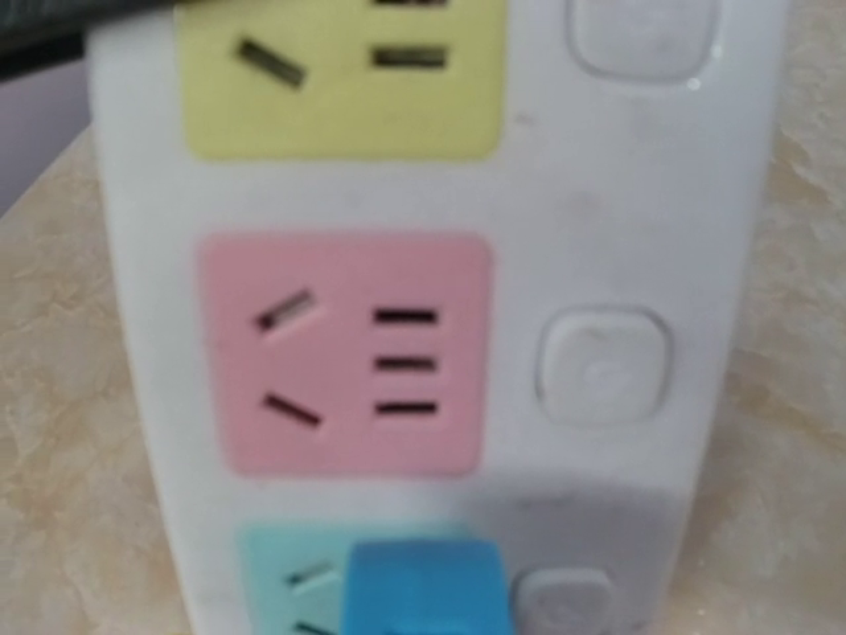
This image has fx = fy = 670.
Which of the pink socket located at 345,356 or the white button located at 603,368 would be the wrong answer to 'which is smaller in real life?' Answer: The pink socket.
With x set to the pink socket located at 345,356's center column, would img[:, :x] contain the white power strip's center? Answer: No.
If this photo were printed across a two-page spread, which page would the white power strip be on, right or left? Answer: Right.
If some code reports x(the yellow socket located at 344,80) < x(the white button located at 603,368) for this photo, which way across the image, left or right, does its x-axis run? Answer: Right.
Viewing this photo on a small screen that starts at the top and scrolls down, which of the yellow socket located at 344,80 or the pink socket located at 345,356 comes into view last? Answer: The pink socket.
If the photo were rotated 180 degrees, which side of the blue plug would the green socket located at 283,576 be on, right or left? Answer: Right.
